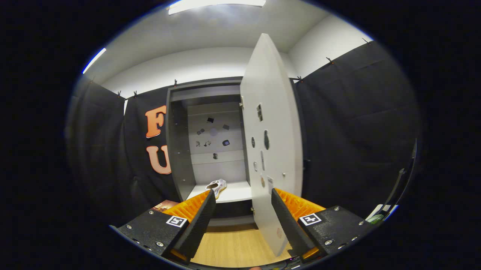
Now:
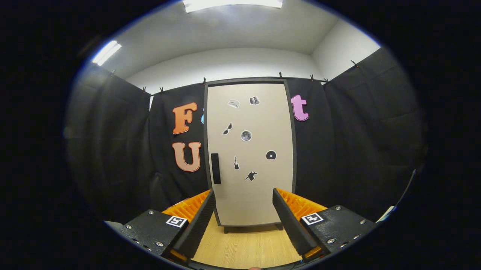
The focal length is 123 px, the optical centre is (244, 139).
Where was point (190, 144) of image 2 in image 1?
[162, 148]
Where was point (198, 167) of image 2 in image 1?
[172, 169]
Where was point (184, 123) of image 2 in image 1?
[156, 126]
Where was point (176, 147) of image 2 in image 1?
[150, 151]
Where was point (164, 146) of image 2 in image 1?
[139, 150]
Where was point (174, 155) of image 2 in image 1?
[149, 159]
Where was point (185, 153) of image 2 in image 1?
[158, 156]
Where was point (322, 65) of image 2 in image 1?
[298, 62]
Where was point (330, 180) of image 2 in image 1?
[311, 177]
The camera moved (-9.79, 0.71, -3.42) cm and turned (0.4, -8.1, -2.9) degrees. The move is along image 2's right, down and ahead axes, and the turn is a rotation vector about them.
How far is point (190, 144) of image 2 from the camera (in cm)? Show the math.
Same point in image 1: (162, 148)
Lens distortion: too large to triangulate
Estimated depth ≈ 100.1 cm
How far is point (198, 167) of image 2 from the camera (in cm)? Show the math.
Same point in image 1: (172, 169)
Lens distortion: too large to triangulate
Estimated depth ≈ 99.2 cm
